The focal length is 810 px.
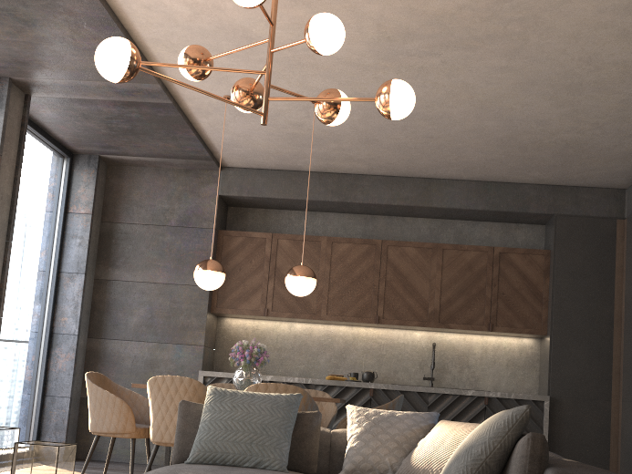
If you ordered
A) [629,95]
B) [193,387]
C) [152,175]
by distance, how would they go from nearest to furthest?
[193,387] → [629,95] → [152,175]

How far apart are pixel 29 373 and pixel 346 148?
359 cm

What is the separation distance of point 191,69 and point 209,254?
157 inches

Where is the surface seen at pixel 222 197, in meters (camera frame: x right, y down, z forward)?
(-0.96, -0.40, 8.42)

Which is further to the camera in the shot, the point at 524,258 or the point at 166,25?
the point at 524,258

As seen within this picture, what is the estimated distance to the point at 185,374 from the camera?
7.97 m

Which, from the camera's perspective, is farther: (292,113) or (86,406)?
(86,406)

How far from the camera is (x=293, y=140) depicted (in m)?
7.38

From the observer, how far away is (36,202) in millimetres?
7516

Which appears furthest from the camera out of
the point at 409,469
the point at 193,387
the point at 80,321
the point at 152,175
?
the point at 152,175

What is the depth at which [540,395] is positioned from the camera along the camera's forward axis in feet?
26.2

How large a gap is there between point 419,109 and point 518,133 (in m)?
0.93

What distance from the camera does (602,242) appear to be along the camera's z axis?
25.8 ft

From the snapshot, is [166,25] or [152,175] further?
[152,175]

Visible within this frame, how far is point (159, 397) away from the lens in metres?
5.19

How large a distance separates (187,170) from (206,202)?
1.33ft

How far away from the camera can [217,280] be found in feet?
19.9

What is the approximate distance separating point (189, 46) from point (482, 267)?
15.0 ft

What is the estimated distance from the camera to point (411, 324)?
8012mm

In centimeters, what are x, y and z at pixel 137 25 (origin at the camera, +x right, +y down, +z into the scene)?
(-115, -136, 535)

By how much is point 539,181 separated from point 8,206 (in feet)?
16.0

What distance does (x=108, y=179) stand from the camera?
8.46 metres

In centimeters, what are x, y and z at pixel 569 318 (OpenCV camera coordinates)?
(247, 79, 773)
